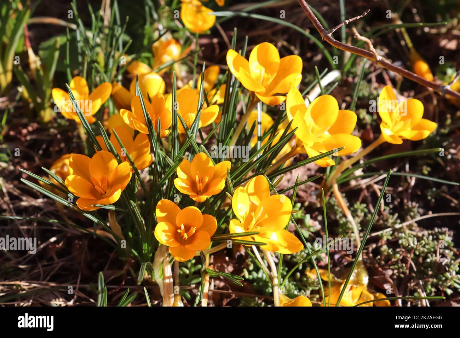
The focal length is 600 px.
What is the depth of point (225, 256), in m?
0.423
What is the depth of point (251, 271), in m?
0.420
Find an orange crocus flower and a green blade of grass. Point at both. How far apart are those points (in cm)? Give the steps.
Orange crocus flower: at (97, 179), depth ≈ 33.4 cm
Green blade of grass: at (364, 238), depth ≈ 35.1 cm
Difference in the image plane ≈ 15.7 cm
Depth difference = 35.1 - 33.4 = 1.7 cm
Total distance = √(difference in the image plane² + depth difference²) = √(15.7² + 1.7²) = 15.8 cm
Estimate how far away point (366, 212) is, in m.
0.465
